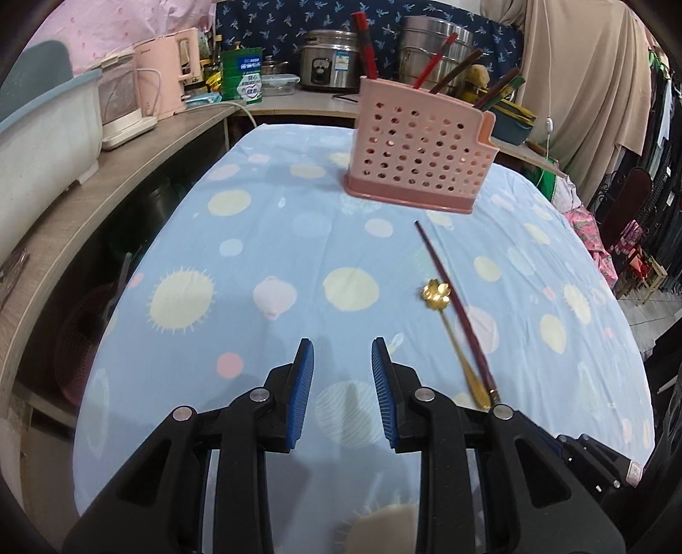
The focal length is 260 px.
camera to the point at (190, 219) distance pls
25.7 cm
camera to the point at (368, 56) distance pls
18.8 cm
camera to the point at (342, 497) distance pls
11.4 cm
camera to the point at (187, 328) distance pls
17.4 cm
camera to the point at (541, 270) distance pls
27.0 cm
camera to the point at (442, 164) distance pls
27.8 cm
